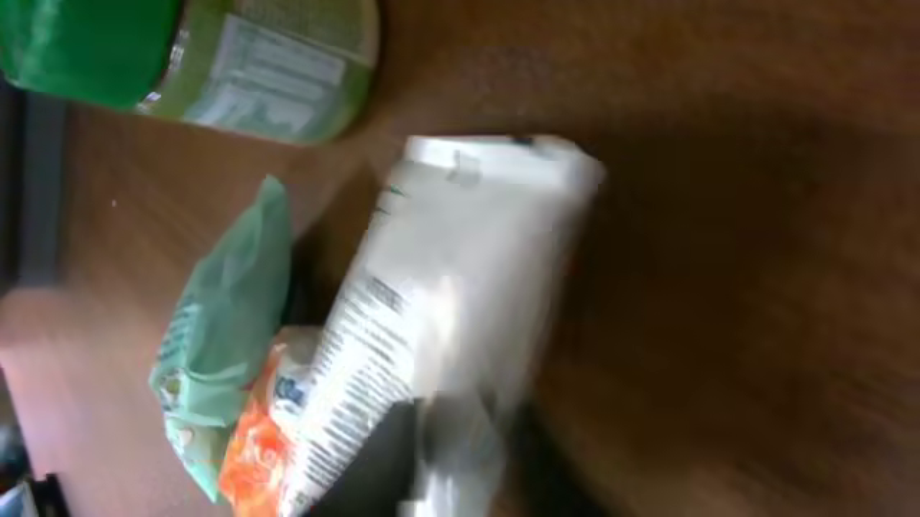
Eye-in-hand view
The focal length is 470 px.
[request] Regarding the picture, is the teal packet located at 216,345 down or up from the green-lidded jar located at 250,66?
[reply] Down.
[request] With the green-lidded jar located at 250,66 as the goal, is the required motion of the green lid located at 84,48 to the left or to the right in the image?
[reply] Right.
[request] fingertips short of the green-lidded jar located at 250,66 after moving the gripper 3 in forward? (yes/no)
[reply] No.
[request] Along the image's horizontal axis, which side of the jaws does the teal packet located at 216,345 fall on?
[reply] Left.
